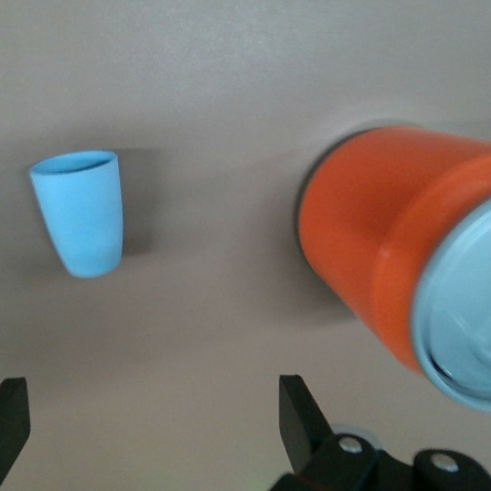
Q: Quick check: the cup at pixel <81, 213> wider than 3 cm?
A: yes
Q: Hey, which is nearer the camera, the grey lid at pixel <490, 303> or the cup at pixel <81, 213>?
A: The grey lid.
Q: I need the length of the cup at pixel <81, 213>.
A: About 11.7 cm.
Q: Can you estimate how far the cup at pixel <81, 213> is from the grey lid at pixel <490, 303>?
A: Looks like 30.2 cm.
